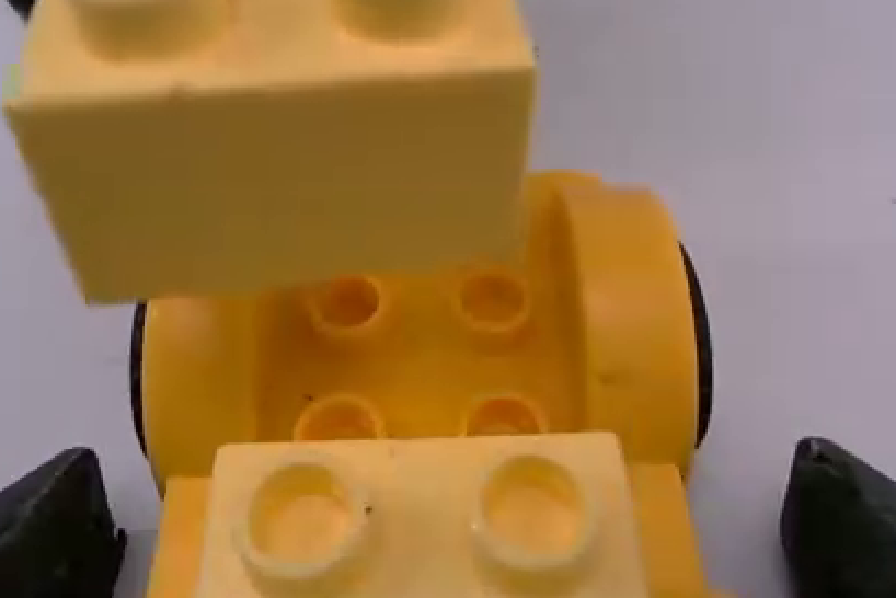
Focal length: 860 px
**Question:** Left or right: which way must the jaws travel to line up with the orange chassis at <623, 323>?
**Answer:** From what I can see, right.

